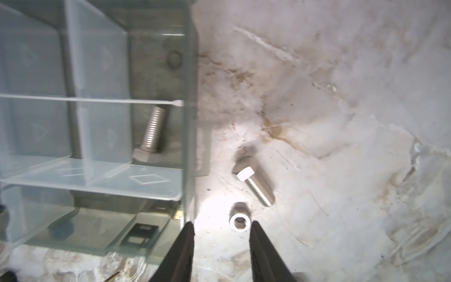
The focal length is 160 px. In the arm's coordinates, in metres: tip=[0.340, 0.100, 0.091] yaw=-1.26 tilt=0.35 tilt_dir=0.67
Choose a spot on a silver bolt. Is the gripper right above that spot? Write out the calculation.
Silver bolt: pixel (243, 171)
Spot straight below the gripper: (230, 179)
Offset right in the picture ≈ 0.014 m
Offset up in the picture ≈ 0.017 m
Picture right, in the arm's axes = (cos(yaw), sin(yaw)) = (cos(-1.26), sin(-1.26)) = (0.306, -0.952)
Picture up, in the arm's axes = (-sin(yaw), cos(yaw)) = (0.952, 0.306)
Move = offset right × picture right + offset up × picture up = 0.014 × (0.306, -0.952) + 0.017 × (0.952, 0.306) = (0.020, -0.008) m
Goal = tip + move = (0.340, 0.100) + (0.020, -0.008) = (0.360, 0.092) m
Length of the move = √(0.020² + (-0.008)²) = 0.022 m
Lined up (within 0.02 m)? 0.022 ≥ 0.02, so no
